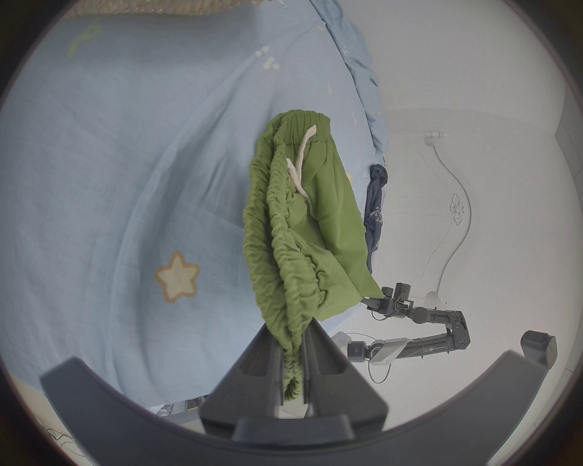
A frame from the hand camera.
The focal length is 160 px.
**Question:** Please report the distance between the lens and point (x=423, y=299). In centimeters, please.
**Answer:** I'd say 72.1 cm.

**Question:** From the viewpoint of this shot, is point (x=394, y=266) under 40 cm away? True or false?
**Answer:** false

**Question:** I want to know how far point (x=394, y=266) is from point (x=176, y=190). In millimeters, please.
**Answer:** About 1097 mm, straight-line.

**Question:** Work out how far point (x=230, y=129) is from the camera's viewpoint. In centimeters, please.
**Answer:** 11.9 cm or so.

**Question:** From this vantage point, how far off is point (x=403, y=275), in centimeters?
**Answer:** Around 82.9 cm.

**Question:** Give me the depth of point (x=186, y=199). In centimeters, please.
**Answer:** 10.1 cm or so.

